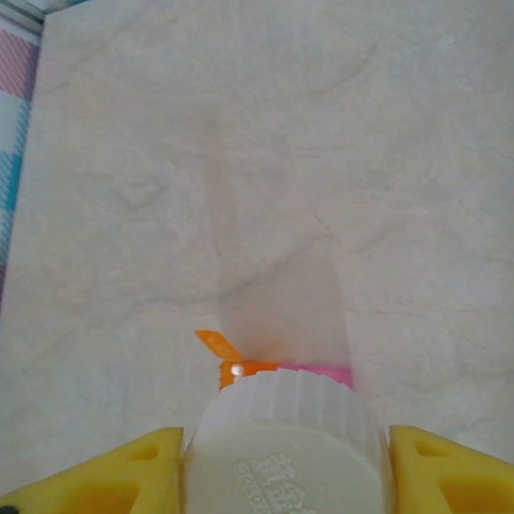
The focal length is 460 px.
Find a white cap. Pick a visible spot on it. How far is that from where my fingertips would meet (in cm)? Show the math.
Where the fingertips would meet: at (281, 456), depth ≈ 9.3 cm
White cap: at (286, 479), depth ≈ 8.0 cm
Ahead = object depth − fingertip depth = 8.0 − 9.3 = -1.3 cm
Right of the fingertips ≈ 0.1 cm
Down from the fingertips ≈ -0.1 cm
Straight-line distance = √(ahead² + right² + down²) = √((-1.3)² + 0.1² + (-0.1)²) = 1.3 cm
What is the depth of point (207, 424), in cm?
8.4
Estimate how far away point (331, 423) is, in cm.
7.9
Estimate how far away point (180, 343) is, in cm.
44.9
